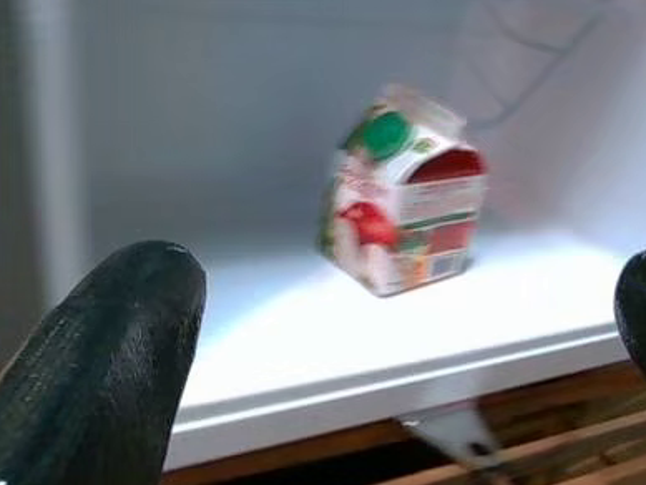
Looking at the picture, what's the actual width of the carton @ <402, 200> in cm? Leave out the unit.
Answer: 8.8
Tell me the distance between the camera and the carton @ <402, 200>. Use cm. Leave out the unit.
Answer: 37.1
